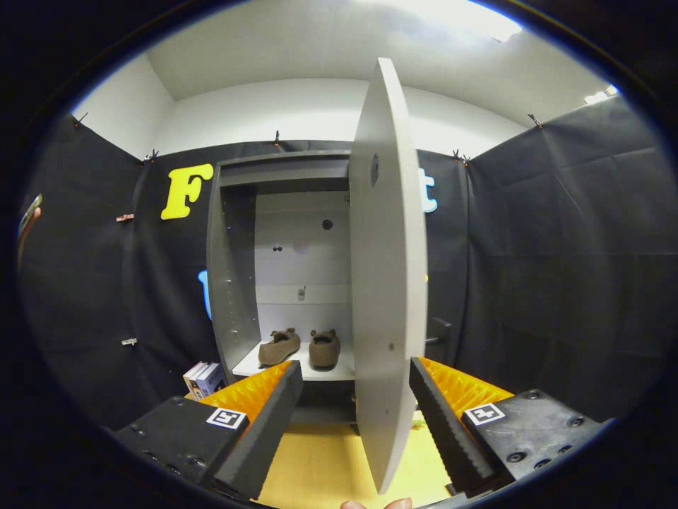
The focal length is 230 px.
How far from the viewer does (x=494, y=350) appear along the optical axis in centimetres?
78.6

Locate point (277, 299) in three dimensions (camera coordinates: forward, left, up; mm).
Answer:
(772, 214, -176)

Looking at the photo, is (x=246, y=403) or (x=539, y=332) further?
(x=539, y=332)

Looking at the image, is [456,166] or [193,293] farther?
[456,166]

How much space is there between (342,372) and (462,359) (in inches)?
33.61

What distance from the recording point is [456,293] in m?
1.001

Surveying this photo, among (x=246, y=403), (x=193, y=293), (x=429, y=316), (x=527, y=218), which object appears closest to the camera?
(x=246, y=403)

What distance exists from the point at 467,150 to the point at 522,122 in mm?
929

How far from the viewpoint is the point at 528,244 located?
26.51 inches

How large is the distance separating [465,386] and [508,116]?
6.816ft

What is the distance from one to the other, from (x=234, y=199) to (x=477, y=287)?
1.087 meters

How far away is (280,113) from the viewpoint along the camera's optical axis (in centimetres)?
95.5

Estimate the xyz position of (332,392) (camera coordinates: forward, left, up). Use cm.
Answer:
(62.8, 3.2, -51.3)

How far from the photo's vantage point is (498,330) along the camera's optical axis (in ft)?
2.587

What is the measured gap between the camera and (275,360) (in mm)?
515

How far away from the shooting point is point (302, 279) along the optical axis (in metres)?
0.776

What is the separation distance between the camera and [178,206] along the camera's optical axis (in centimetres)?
84.6

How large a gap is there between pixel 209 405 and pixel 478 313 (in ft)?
3.798

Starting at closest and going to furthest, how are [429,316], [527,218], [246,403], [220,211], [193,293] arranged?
[246,403]
[220,211]
[527,218]
[193,293]
[429,316]

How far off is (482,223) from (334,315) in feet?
2.715

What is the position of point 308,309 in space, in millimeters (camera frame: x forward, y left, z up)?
(772, 108, -215)

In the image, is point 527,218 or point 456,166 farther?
point 456,166

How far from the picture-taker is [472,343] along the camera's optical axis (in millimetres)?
939
